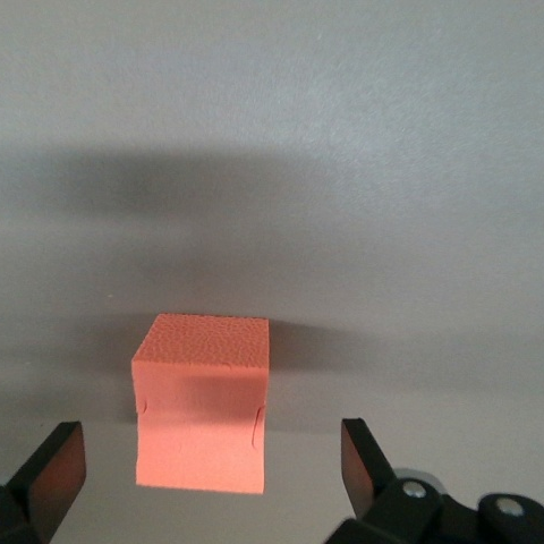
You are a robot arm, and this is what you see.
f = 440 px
Teleop here, how wide is the orange block so I can set the jaws? Use a full sentence.
=> The estimated width of the orange block is 58 mm.
Please estimate the real-world length of the orange block, taking its longest visible dimension. Use a full sentence.
=> Judging from the image, the orange block is about 86 mm long.
